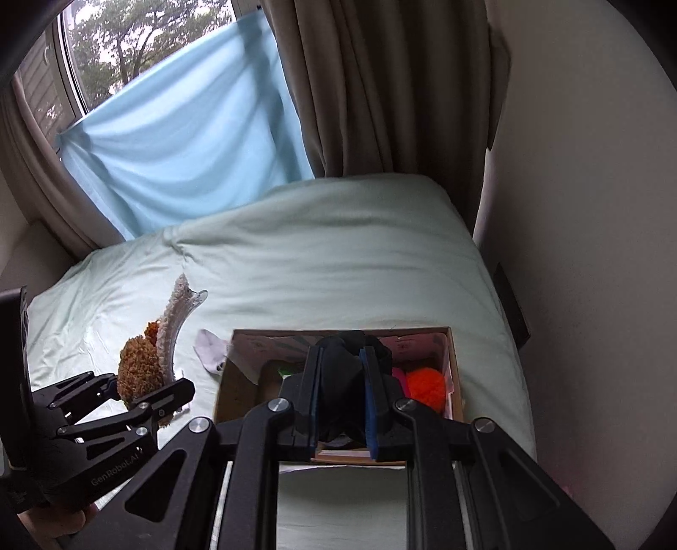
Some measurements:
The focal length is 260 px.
Tell me: the spot at (229, 284) or the spot at (459, 338), which is nearer the camera? Format: JSON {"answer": "spot at (459, 338)"}
Relative to the camera, is the spot at (386, 292) nearer than the spot at (158, 316)? Format: JSON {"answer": true}
Measure the spot at (386, 292) to the spot at (158, 316), straight line. (Unit: millimeters) Format: JSON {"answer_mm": 568}
Work out how far the spot at (543, 202) is from the camera's viewpoint. (Unit: millimeters) Format: JSON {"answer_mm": 401}
